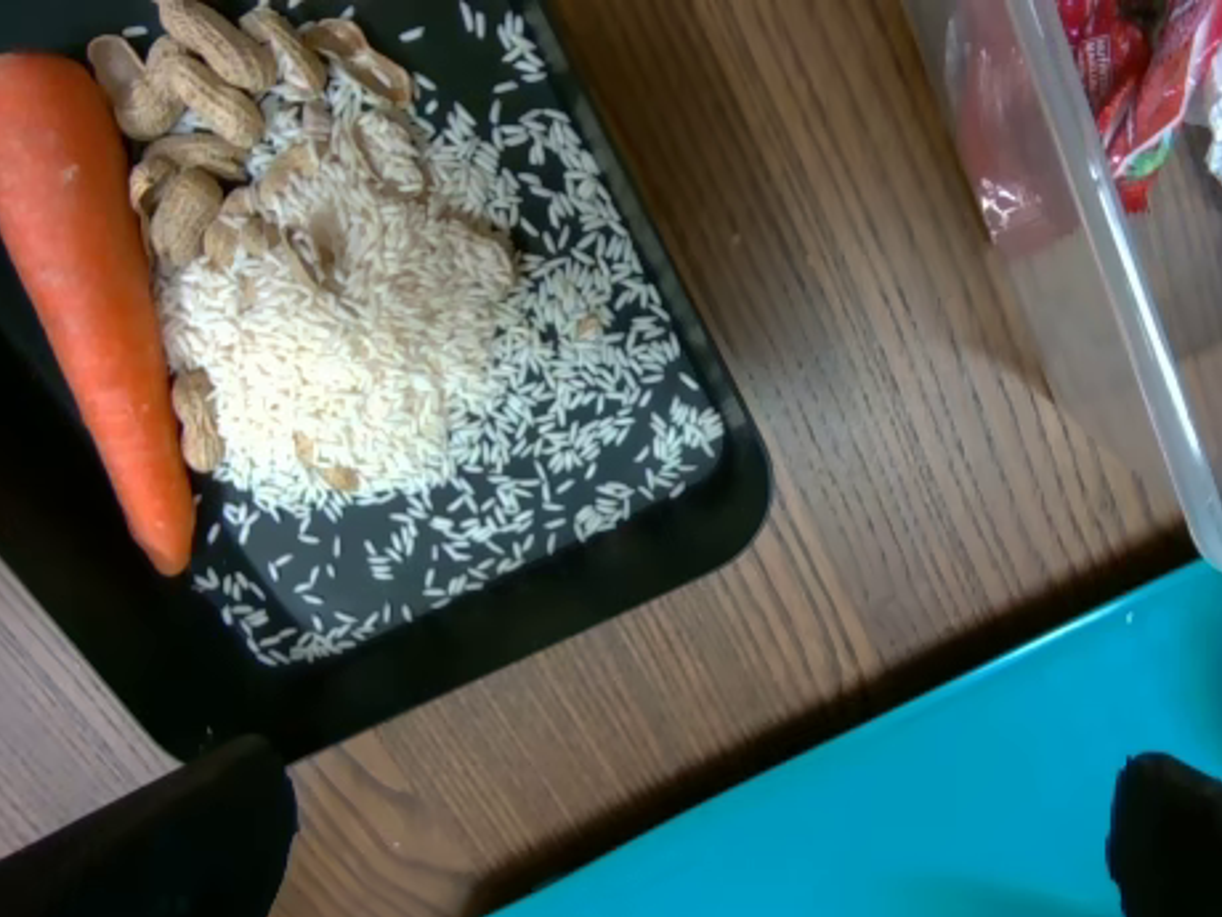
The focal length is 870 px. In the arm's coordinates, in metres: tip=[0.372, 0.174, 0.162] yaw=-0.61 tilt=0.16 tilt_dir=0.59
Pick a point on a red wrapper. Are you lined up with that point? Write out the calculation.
Red wrapper: pixel (1122, 78)
Going straight down, the gripper lands at: (669, 425)
Error right in the image ≈ 0.108 m
Error up in the image ≈ 0.093 m
Image right, in the arm's axes = (cos(yaw), sin(yaw)) = (cos(-0.61), sin(-0.61)) = (0.820, -0.573)
Image up, in the arm's axes = (-sin(yaw), cos(yaw)) = (0.573, 0.820)
Move = error right · image right + error up · image up = 0.108 · (0.820, -0.573) + 0.093 · (0.573, 0.820) = (0.142, 0.014) m
Goal = tip + move = (0.372, 0.174) + (0.142, 0.014) = (0.514, 0.188) m
Length of the move = √(0.142² + 0.014²) = 0.143 m
Lined up (within 0.02 m)? 0.143 ≥ 0.02, so no
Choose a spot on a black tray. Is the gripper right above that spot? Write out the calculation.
Black tray: pixel (646, 506)
Going straight down, the gripper lands at: (669, 425)
Error right in the image ≈ -0.007 m
Error up in the image ≈ -0.025 m
Image right, in the arm's axes = (cos(yaw), sin(yaw)) = (cos(-0.61), sin(-0.61)) = (0.820, -0.573)
Image up, in the arm's axes = (-sin(yaw), cos(yaw)) = (0.573, 0.820)
Move = error right · image right + error up · image up = -0.007 · (0.820, -0.573) + (-0.025) · (0.573, 0.820) = (-0.020, -0.016) m
Goal = tip + move = (0.372, 0.174) + (-0.020, -0.016) = (0.352, 0.158) m
Length of the move = √((-0.020)² + (-0.016)²) = 0.026 m
Lined up (within 0.02 m)? 0.026 ≥ 0.02, so no
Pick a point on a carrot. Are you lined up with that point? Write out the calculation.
Carrot: pixel (88, 293)
Going straight down, the gripper lands at: (669, 425)
Error right in the image ≈ -0.145 m
Error up in the image ≈ 0.039 m
Image right, in the arm's axes = (cos(yaw), sin(yaw)) = (cos(-0.61), sin(-0.61)) = (0.820, -0.573)
Image up, in the arm's axes = (-sin(yaw), cos(yaw)) = (0.573, 0.820)
Move = error right · image right + error up · image up = -0.145 · (0.820, -0.573) + 0.039 · (0.573, 0.820) = (-0.097, 0.115) m
Goal = tip + move = (0.372, 0.174) + (-0.097, 0.115) = (0.275, 0.289) m
Length of the move = √((-0.097)² + 0.115²) = 0.150 m
Lined up (within 0.02 m)? 0.150 ≥ 0.02, so no
